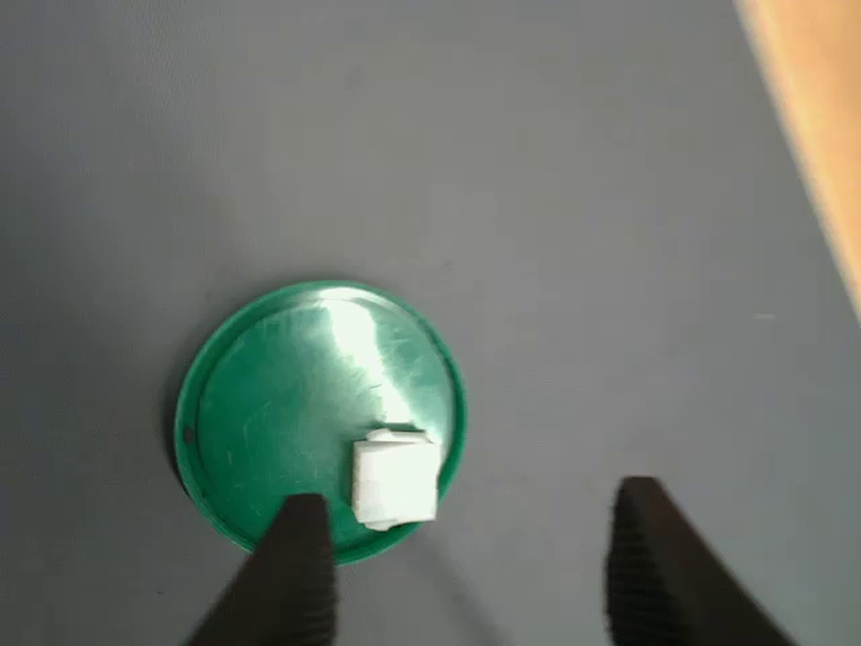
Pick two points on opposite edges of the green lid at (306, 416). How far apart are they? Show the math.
Physical size ≈ 8.7 cm
Edge pixels: (179, 398), (463, 439)
Apparent size = √((463 - 179)² + (439 - 398)²) = 287 px
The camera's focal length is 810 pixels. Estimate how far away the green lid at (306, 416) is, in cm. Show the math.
Distance = focal length · physical size / apparent size = 810 · 8.7 / 287 = 24.6 cm
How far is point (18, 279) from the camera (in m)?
0.225
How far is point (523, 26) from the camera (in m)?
0.248
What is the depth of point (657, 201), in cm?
26.9
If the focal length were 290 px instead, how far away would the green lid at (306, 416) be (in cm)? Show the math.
Distance = focal length · physical size / apparent size = 290 · 8.7 / 287 = 8.8 cm
